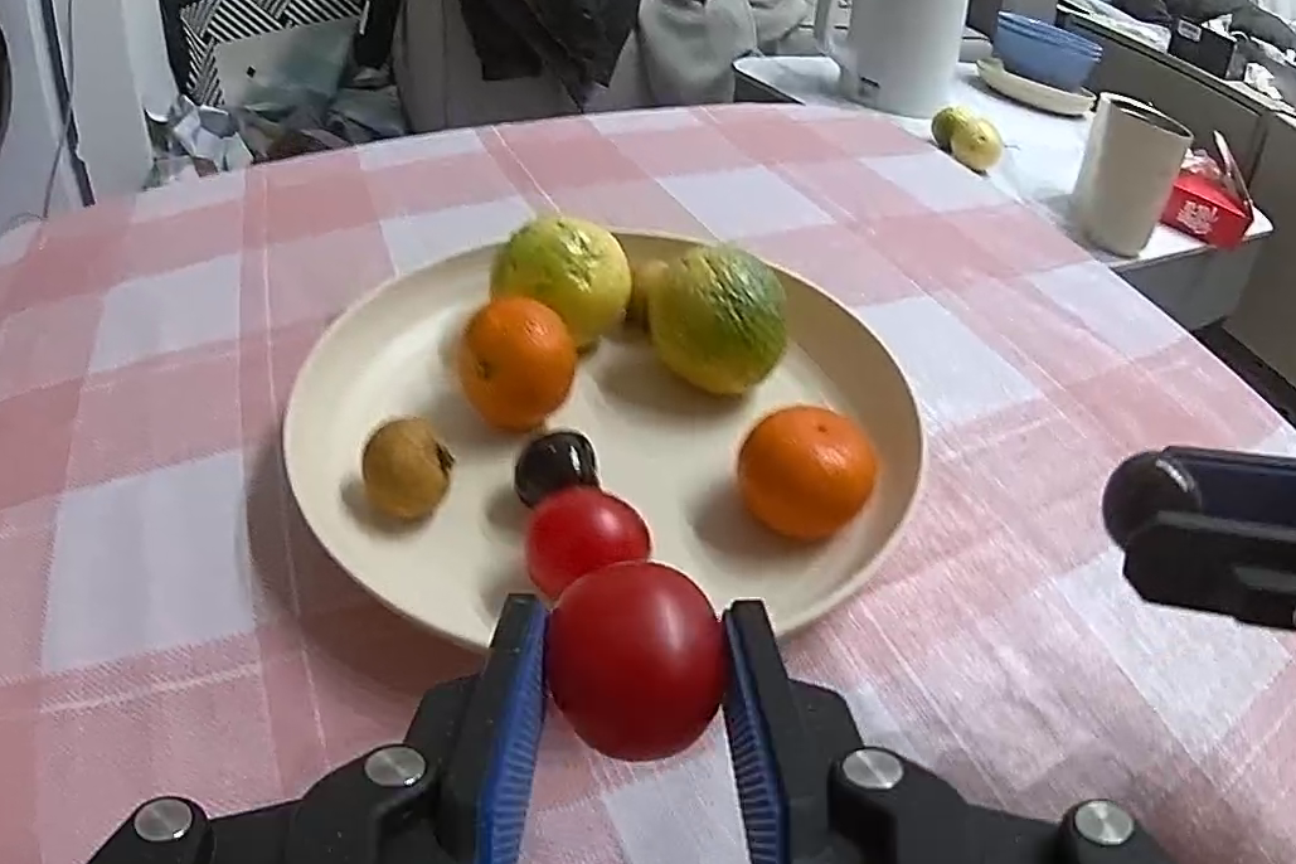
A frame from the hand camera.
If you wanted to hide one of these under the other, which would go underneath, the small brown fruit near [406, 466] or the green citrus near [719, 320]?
the small brown fruit
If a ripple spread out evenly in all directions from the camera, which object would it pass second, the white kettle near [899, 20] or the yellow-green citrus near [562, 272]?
the white kettle
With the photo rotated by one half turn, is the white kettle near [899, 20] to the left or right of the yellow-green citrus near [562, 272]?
left
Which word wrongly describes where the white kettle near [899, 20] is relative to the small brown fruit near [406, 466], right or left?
left
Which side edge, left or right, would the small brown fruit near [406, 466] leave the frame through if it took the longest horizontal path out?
right
